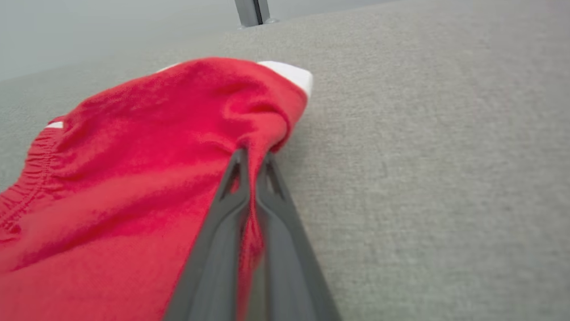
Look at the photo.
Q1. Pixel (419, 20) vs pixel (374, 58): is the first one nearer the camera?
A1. no

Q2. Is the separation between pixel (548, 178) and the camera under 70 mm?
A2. no

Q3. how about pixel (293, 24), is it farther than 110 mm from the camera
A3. yes

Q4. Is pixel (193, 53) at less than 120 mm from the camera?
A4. no

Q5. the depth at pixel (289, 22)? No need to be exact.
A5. Somewhere near 282 mm.

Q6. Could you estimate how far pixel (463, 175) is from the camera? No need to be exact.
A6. I'd say 137 mm.

